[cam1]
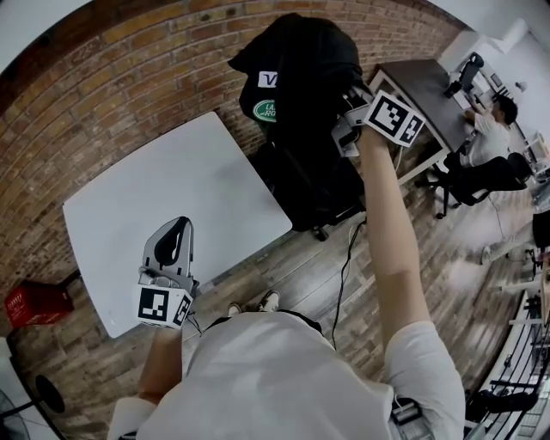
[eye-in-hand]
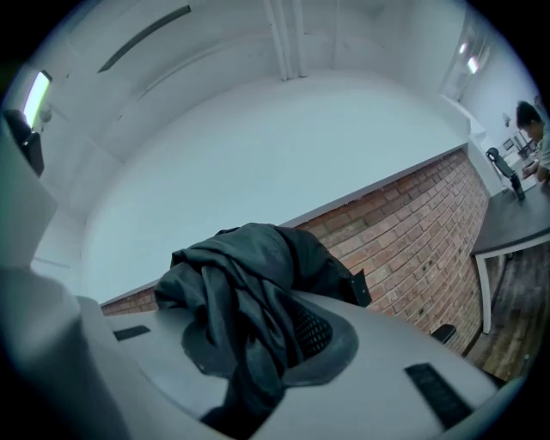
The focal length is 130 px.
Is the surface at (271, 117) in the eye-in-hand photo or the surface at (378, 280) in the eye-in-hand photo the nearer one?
surface at (378, 280) in the eye-in-hand photo
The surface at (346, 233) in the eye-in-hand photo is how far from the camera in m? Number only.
0.516
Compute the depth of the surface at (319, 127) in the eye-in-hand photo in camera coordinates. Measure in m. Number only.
0.571
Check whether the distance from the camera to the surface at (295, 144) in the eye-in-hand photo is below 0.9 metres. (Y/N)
Y
